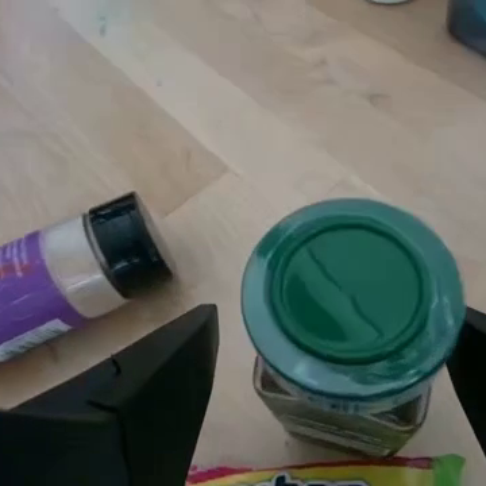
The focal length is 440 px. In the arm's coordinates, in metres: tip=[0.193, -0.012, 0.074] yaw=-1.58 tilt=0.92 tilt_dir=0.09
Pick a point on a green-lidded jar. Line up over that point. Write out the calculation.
Green-lidded jar: at (354, 317)
Where the gripper would land: (327, 320)
Error right in the image: about 0.006 m
Error up in the image: about -0.012 m
Image right, in the arm's axes = (cos(yaw), sin(yaw)) = (cos(-1.58), sin(-1.58)) = (-0.009, -1.000)
Image up, in the arm's axes = (-sin(yaw), cos(yaw)) = (1.000, -0.009)
Move = error right * image right + error up * image up = 0.006 * (-0.009, -1.000) + (-0.012) * (1.000, -0.009) = (-0.012, -0.006) m
Target = tip + move = (0.193, -0.012) + (-0.012, -0.006) = (0.181, -0.018) m
Distance to move = sqrt((-0.012)^2 + (-0.006)^2) = 0.013 m
Lined up to begin with (within 0.02 m)? 0.013 < 0.02, so yes
